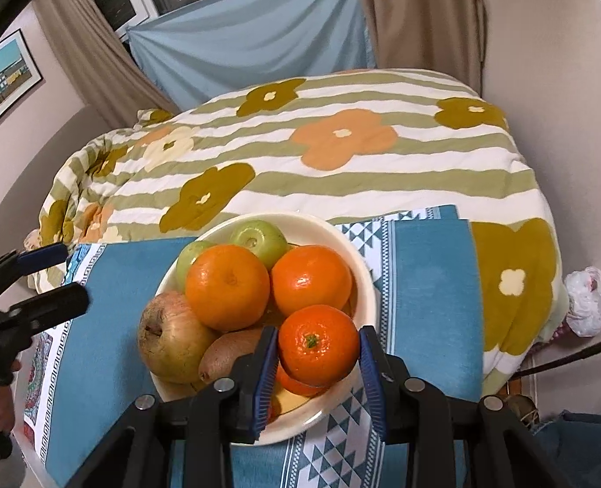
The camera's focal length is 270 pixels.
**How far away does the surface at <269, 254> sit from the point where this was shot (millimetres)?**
About 206 millimetres.

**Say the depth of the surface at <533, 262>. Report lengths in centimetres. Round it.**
About 32 centimetres.

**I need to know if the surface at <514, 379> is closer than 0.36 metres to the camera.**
No.

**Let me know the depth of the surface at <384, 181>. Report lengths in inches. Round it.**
About 21 inches.

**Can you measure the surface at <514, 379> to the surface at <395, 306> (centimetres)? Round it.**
About 84 centimetres.

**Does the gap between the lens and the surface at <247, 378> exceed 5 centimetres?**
Yes.

